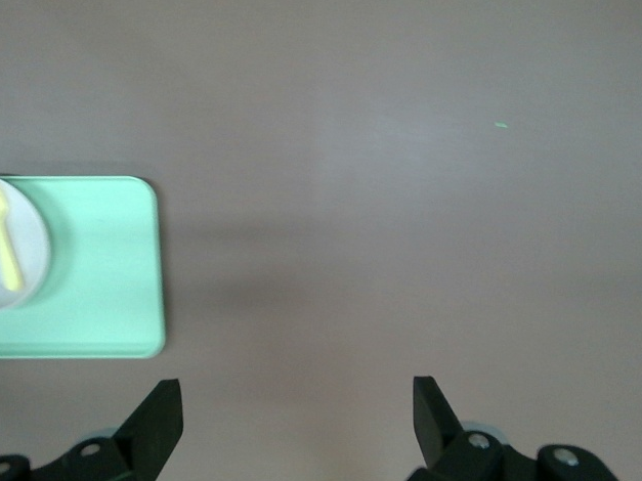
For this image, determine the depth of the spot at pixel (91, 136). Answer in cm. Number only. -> 54.3
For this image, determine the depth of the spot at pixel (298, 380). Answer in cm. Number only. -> 60.0
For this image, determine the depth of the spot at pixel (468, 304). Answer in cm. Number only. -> 57.8
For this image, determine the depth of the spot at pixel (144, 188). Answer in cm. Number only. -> 55.1
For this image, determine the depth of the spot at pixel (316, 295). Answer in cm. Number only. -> 57.8
